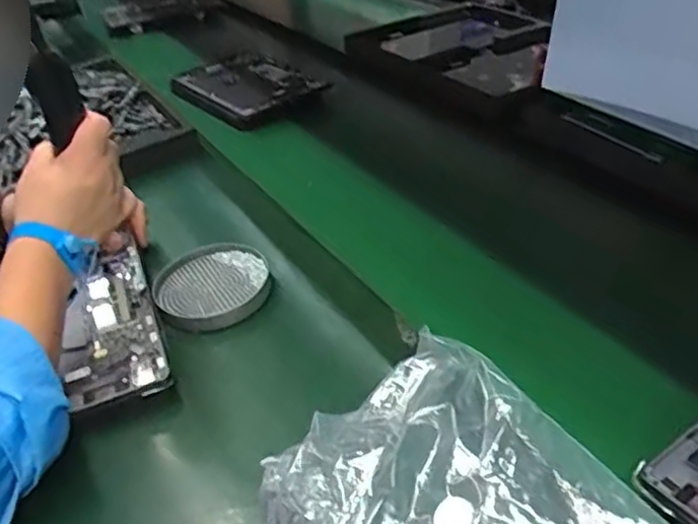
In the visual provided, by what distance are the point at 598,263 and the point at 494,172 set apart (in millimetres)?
216

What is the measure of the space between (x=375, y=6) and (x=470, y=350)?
1.81m

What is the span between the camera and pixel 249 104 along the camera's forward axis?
1.01 meters

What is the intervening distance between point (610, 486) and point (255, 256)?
40.7 cm

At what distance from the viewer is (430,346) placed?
0.50 metres

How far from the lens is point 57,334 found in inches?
21.94

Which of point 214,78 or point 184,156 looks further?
point 214,78

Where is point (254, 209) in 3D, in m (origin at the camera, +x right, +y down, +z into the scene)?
(-0.117, -0.065, 0.816)

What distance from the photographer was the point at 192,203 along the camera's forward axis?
85.2 centimetres

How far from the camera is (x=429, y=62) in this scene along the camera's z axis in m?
1.06

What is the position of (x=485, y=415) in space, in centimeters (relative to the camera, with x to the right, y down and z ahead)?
(9.2, 10.3, 44.3)

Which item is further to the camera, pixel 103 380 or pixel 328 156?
pixel 328 156

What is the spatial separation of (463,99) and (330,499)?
2.383 feet

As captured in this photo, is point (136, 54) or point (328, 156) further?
point (136, 54)

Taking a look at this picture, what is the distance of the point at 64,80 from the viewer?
1.908ft

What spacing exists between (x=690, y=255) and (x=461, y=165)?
1.192ft

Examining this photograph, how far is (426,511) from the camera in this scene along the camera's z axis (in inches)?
16.27

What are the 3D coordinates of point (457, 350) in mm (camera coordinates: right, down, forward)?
(80, 65, 487)

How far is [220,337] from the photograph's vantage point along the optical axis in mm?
607

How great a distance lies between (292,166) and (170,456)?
23.50 inches

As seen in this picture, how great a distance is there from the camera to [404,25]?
4.160 feet

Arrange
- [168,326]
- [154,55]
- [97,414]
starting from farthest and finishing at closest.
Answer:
[154,55], [168,326], [97,414]

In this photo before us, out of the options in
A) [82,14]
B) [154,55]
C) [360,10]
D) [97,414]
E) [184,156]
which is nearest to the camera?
[97,414]
